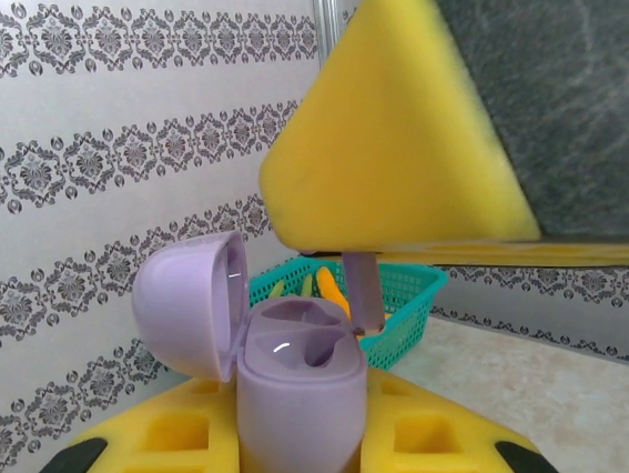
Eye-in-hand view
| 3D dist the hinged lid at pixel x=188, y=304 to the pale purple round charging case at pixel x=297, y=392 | 20mm. |
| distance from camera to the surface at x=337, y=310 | 87mm. |
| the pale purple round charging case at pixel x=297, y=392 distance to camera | 59mm. |
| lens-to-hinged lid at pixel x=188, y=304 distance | 62mm. |
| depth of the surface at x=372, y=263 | 79mm. |
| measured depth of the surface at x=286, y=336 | 75mm. |
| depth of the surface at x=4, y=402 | 455mm. |
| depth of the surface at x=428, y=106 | 48mm. |
